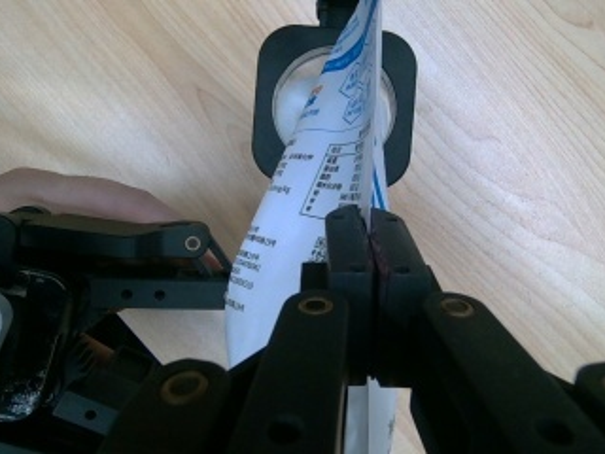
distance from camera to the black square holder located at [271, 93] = 190 mm
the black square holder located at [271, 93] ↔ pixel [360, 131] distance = 68 mm
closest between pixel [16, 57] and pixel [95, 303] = pixel [95, 303]
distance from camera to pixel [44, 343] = 133 mm
